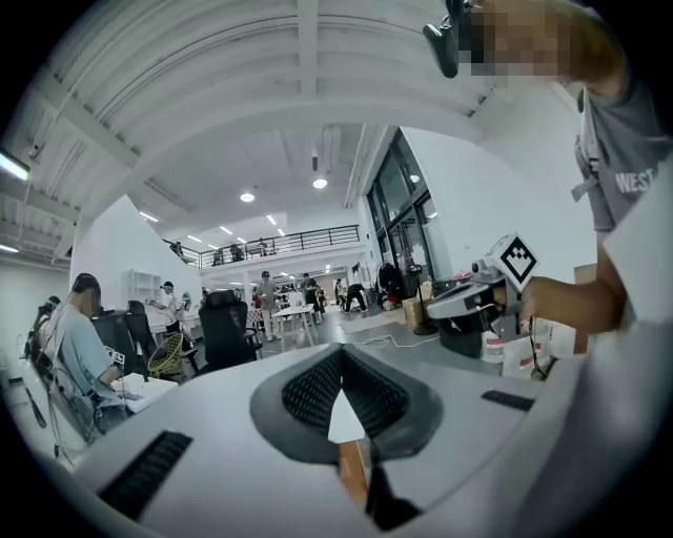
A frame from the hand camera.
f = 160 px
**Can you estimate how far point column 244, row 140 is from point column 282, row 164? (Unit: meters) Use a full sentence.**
Measured point to point, point column 282, row 164 and point column 244, row 140 are 1.58 m apart.

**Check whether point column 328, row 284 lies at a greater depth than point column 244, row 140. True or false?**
True

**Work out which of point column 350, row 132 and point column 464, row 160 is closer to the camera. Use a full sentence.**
Of point column 350, row 132 and point column 464, row 160, nearest the camera position is point column 464, row 160.

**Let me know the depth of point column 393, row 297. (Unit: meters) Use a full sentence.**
Point column 393, row 297 is at a depth of 4.46 m.

